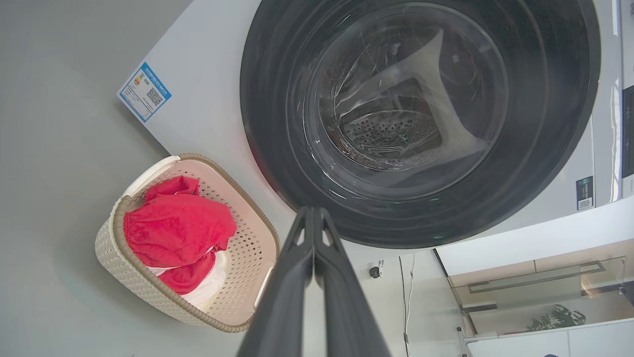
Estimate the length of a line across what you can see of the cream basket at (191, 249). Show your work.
True size ~ 22.7 cm
Opposite edges: (152, 305), (238, 185)
Apparent size = sqrt((238 - 152)**2 + (305 - 185)**2) = 148 px
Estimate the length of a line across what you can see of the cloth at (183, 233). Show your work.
True size ~ 16.0 cm
Opposite edges: (145, 198), (214, 261)
Apparent size = sqrt((214 - 145)**2 + (261 - 198)**2) = 93 px
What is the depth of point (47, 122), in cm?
33.2
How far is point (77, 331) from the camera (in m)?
0.305
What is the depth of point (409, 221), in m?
0.436
